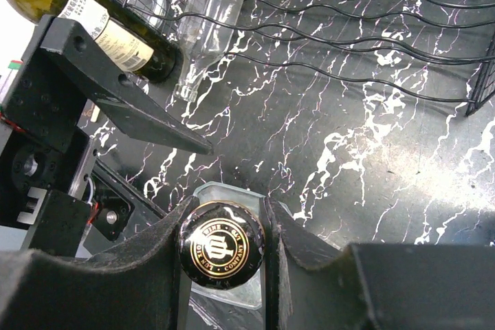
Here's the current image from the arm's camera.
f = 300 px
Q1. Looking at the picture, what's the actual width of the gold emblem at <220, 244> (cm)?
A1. Just about 1.9 cm.

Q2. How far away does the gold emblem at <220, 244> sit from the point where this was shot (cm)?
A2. About 9.6 cm.

